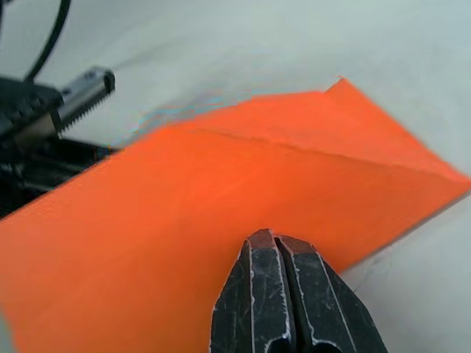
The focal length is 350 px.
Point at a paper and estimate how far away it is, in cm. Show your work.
Location: (190, 196)
Opposite edges: (14, 341), (391, 118)
Apparent span = √((391 - 14)² + (341 - 118)²) = 438 px
Real span ≈ 14.3 cm
Distance from the camera = focal length × real span / apparent span = 350 × 14.3 / 438 = 11.4 cm
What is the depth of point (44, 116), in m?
0.14
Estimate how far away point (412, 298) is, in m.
0.09
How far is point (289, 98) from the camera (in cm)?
12.9
